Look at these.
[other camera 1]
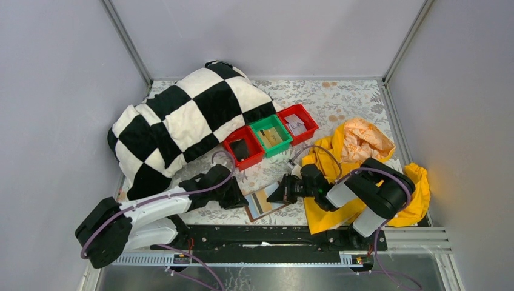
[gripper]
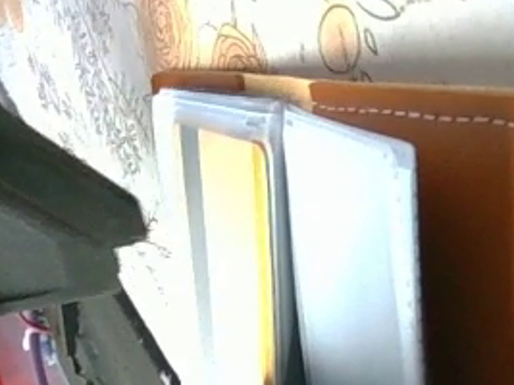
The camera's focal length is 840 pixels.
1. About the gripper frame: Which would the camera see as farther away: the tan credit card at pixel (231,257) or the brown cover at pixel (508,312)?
the tan credit card
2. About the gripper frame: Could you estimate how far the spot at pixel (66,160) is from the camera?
9 inches
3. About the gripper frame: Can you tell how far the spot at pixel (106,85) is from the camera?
10 inches
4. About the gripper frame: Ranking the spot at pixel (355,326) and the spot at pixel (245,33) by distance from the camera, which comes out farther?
the spot at pixel (245,33)
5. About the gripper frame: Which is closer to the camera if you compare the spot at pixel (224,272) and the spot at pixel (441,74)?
the spot at pixel (441,74)
